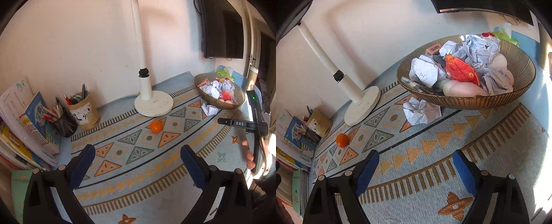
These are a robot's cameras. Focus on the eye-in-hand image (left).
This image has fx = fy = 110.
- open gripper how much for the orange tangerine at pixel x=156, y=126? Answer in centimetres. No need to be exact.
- 4 cm
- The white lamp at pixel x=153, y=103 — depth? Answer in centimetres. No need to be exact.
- 41 cm
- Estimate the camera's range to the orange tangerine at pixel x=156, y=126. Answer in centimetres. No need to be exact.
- 31 cm
